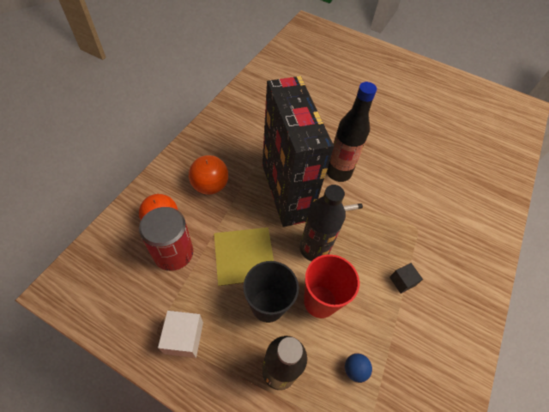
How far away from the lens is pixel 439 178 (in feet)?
2.687

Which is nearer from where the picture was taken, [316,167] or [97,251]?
[316,167]

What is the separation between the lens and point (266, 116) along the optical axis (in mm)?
669

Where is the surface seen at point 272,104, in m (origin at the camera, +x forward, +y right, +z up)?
(0.608, -0.004, 0.170)

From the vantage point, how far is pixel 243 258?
2.236 ft

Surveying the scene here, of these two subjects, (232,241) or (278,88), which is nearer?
(278,88)

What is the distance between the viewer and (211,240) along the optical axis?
2.298 ft

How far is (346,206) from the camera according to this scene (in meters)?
0.748

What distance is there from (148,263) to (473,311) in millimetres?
598

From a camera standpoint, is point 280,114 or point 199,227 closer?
point 280,114

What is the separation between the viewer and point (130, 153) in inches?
77.02

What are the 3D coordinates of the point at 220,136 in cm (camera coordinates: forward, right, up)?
(84.3, -12.6, 16.0)

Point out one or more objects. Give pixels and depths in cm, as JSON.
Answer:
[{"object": "box", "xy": [293, 148], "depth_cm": 53.8}, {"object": "bottle", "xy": [323, 223], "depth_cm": 57.4}, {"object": "block", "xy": [406, 278], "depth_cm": 64.6}]

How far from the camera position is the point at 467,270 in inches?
27.64

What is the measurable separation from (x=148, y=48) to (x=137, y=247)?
2.157 meters

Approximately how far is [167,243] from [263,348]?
0.233 metres

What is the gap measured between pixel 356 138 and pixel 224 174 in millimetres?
262

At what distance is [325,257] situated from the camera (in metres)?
0.581
